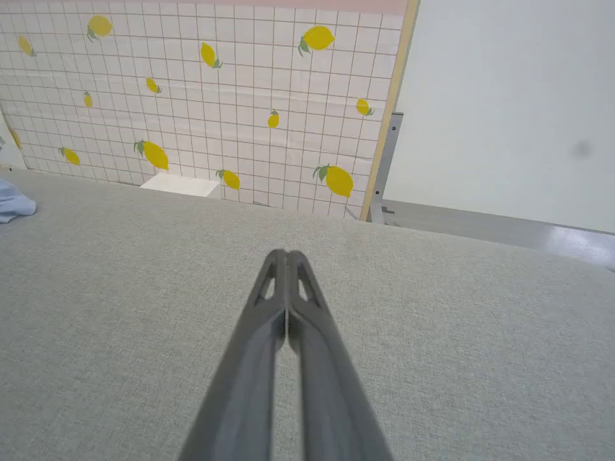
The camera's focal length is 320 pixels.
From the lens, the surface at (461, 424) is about 9 inches away.
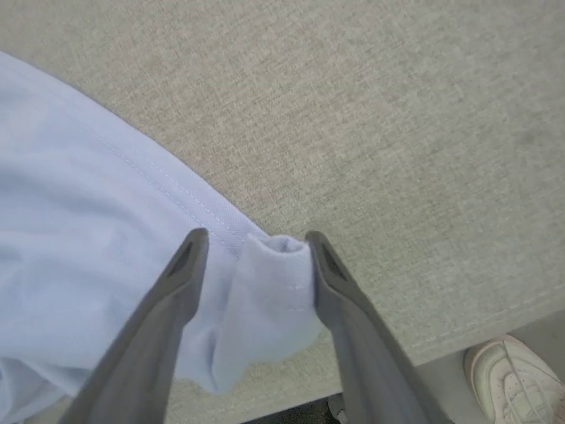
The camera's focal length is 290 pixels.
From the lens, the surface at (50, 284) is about 6 inches away.
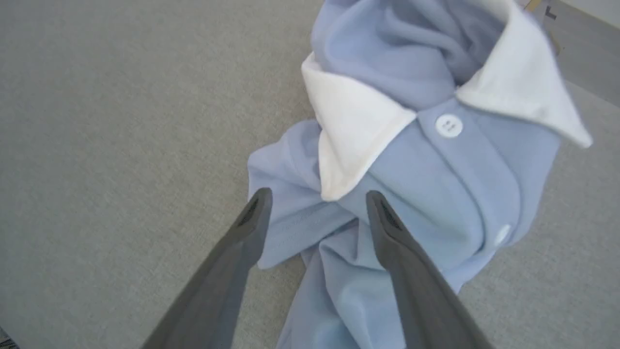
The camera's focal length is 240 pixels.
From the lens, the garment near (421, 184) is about 4 inches away.
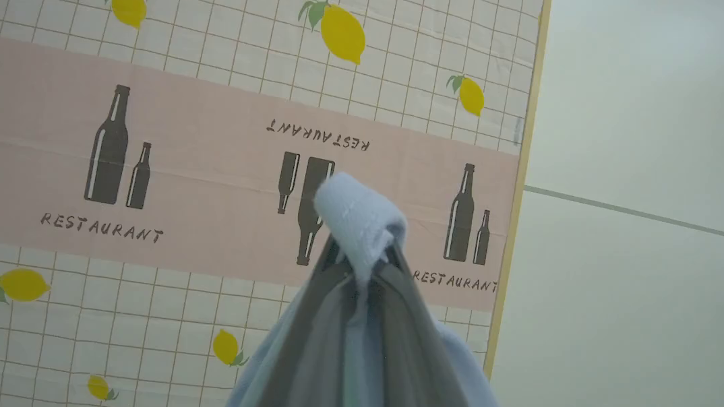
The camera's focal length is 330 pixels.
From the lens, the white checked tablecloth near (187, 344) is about 20 inches away.
